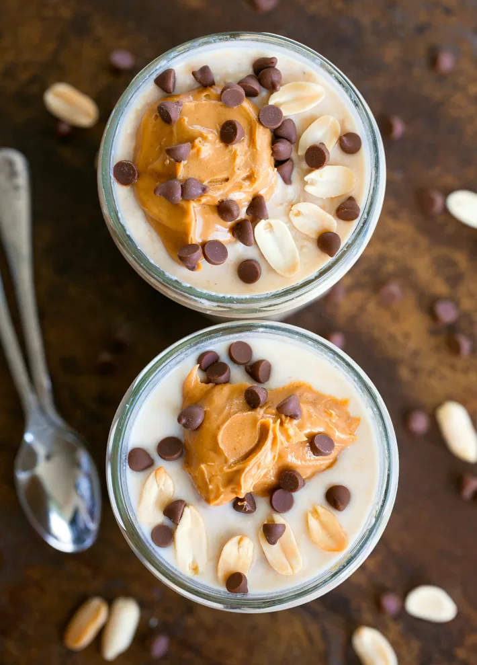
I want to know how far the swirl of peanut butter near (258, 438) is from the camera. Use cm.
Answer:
Around 25.2 cm.
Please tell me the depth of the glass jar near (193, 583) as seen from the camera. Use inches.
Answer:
Around 10.5 in.
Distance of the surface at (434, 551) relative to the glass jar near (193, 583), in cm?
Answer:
Around 9.3 cm.
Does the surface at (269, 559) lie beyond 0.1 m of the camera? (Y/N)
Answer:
Y.
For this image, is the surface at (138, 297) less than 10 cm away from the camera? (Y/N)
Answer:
N.
